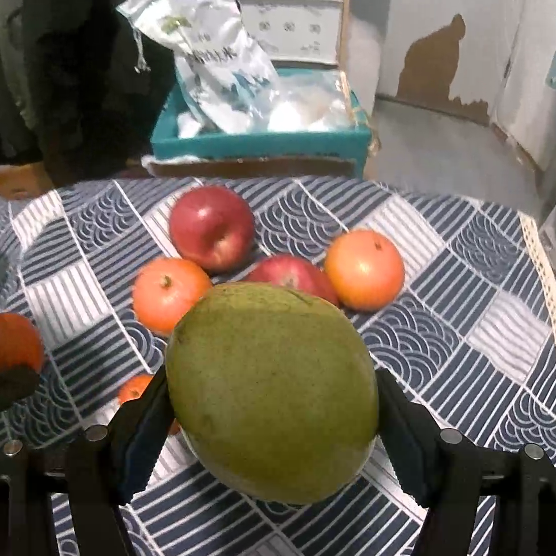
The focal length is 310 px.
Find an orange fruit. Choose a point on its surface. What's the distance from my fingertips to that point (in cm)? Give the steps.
Where the fingertips would meet: at (277, 378), depth ≈ 12.9 cm
Orange fruit: at (362, 262), depth ≈ 22.3 cm
Ahead = object depth - fingertip depth = 22.3 - 12.9 = 9.4 cm
Right of the fingertips ≈ 6.3 cm
Down from the fingertips ≈ -5.8 cm
Distance = sqrt(ahead^2 + right^2 + down^2) = sqrt(9.4^2 + 6.3^2 + (-5.8)^2) = 12.7 cm
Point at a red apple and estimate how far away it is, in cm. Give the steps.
Location: (210, 221)
Opposite edges: (211, 186), (211, 272)
Apparent size = 272 - 186 = 86 px
Actual size ≈ 7.0 cm
Depth = focal length * actual size / apparent size = 310 * 7.0 / 86 = 25.2 cm
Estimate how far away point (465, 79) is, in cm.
109.4
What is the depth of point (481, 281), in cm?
26.3
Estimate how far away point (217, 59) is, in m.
0.419
